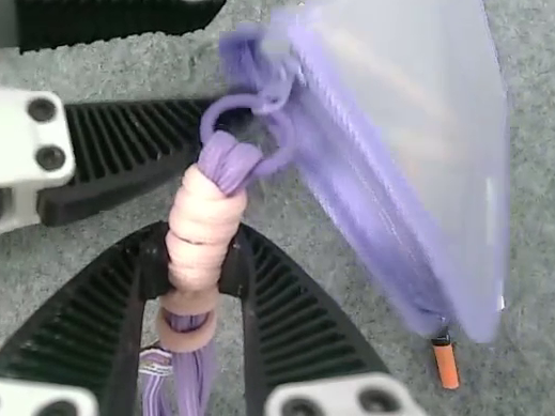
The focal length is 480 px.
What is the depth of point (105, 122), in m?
0.117
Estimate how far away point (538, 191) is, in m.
0.298
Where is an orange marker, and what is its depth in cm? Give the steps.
Position in the image: (444, 349)
Opposite edges: (440, 337), (452, 388)
Apparent span = sqrt((452 - 440)**2 + (388 - 337)**2) = 52 px
True span ~ 3.0 cm
Distance from the camera = focal length * true span / apparent span = 480 * 3.0 / 52 = 27.7 cm
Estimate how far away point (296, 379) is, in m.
0.078
